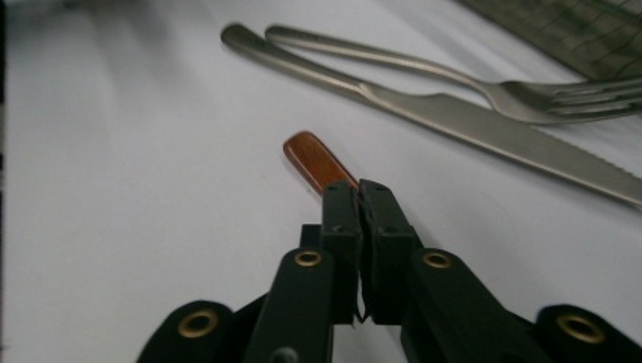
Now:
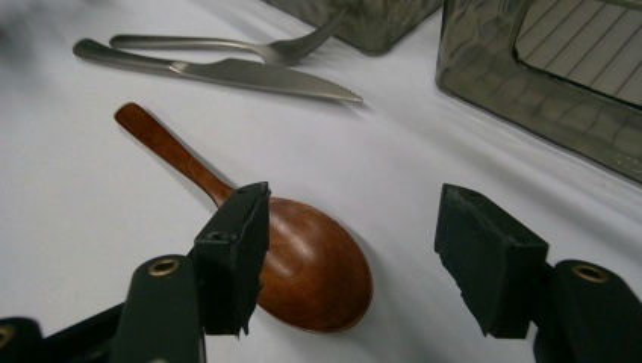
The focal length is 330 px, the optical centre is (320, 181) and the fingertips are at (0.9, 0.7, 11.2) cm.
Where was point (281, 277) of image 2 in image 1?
out of view
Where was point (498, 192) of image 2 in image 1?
out of view
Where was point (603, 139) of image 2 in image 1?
out of view
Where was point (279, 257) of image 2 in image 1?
out of view
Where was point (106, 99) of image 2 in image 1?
[263, 111]
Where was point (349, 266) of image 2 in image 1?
out of view
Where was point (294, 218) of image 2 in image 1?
out of view
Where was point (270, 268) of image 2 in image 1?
out of view
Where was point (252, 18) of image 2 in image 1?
[460, 37]
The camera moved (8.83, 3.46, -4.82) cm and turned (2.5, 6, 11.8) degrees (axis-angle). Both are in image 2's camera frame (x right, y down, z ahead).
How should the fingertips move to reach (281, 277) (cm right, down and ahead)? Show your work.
Match in image 1: out of view, so can't triangulate
Depth by eye ≈ 9.8 cm
Right of the camera = (x - centre x) × depth / focal length = (281 - 320) × 9.8 / 330 = -1.2 cm
Down from the camera = (y - centre y) × depth / focal length = (277 - 181) × 9.8 / 330 = 2.9 cm
From the fingertips = (right, down, depth) - fingertips = (-1.2, 2.9, 9.8) - (0.9, 0.7, 11.2) = (-2.1, 2.2, -1.4) cm
Between the fingers? maybe
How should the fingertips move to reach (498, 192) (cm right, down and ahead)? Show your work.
Match in image 1: out of view, so can't triangulate
Depth by eye ≈ 13.0 cm
Right of the camera = (x - centre x) × depth / focal length = (498 - 320) × 13.0 / 330 = 7.0 cm
Down from the camera = (y - centre y) × depth / focal length = (192 - 181) × 13.0 / 330 = 0.4 cm
From the fingertips = (right, down, depth) - fingertips = (7.0, 0.4, 13.0) - (0.9, 0.7, 11.2) = (6.1, -0.3, 1.8) cm
Between the fingers? no
